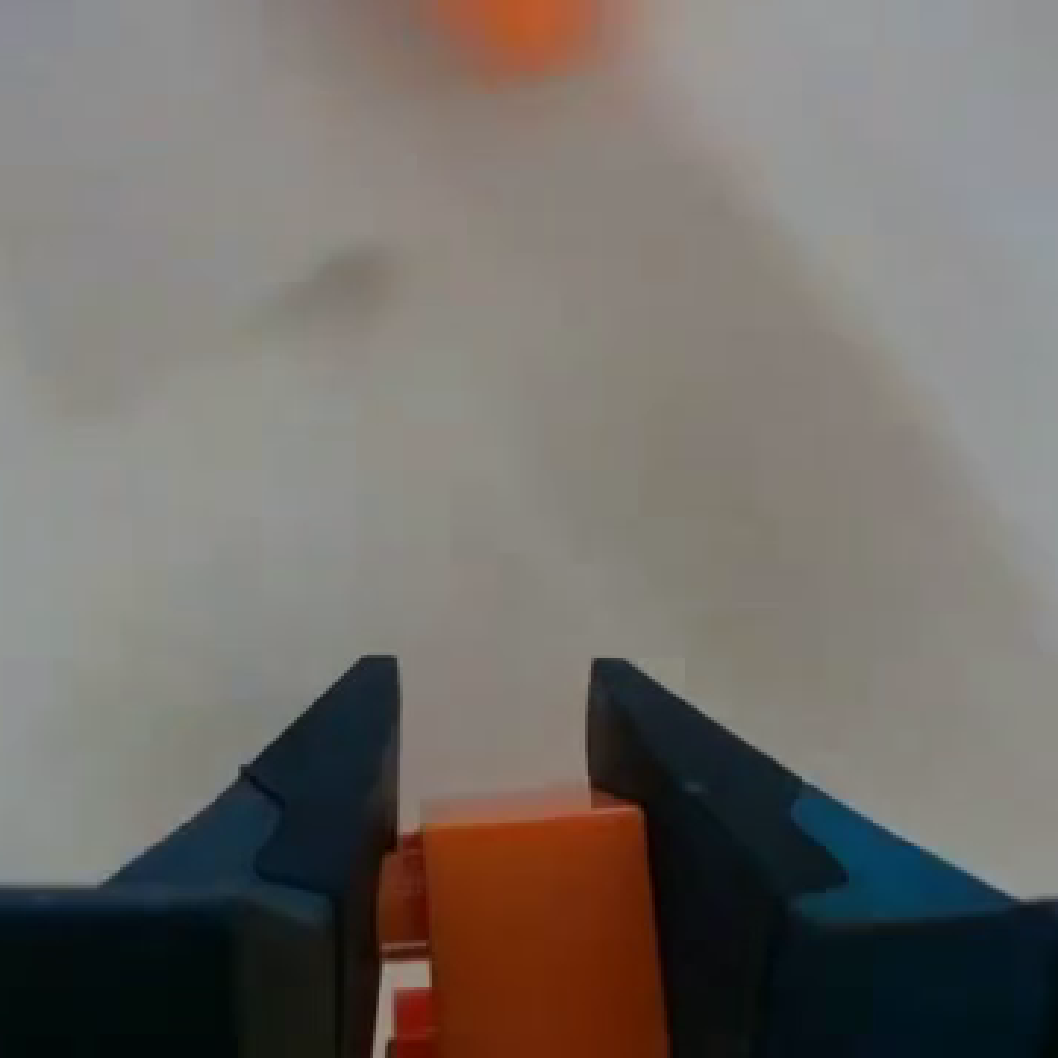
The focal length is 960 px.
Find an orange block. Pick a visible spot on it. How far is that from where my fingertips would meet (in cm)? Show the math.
Where the fingertips would meet: pixel (499, 706), depth ≈ 11.0 cm
Orange block: pixel (539, 918), depth ≈ 8.0 cm
Forward = object depth - fingertip depth = 8.0 - 11.0 = -3.0 cm
Right of the fingertips ≈ 0.1 cm
Down from the fingertips ≈ 1.3 cm
Distance = √(forward² + right² + down²) = √((-3.0)² + 0.1² + 1.3²) = 3.3 cm
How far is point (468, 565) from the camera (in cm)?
13.4
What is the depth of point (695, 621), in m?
0.132
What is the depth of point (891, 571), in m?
0.131
